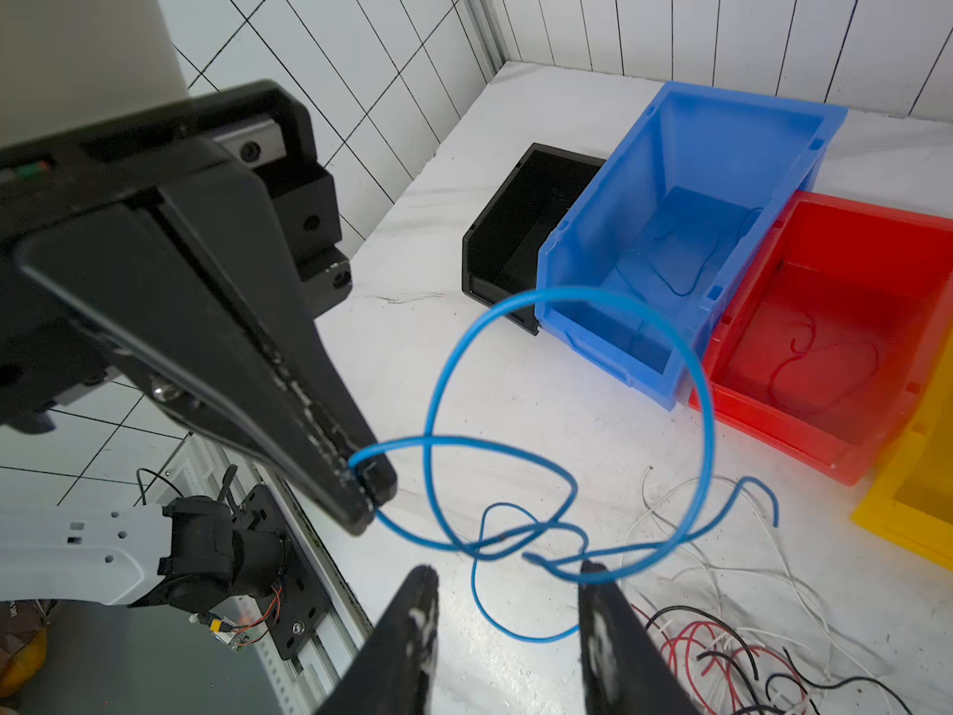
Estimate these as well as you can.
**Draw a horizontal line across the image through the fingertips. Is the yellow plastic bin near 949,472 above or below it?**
above

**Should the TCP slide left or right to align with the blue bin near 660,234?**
right

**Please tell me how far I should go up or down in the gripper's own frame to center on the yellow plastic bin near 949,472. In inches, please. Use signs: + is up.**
-4.2

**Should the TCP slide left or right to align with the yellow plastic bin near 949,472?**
right

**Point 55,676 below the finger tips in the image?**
yes

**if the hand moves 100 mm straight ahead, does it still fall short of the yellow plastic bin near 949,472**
yes

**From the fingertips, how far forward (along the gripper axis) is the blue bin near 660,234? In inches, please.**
15.6

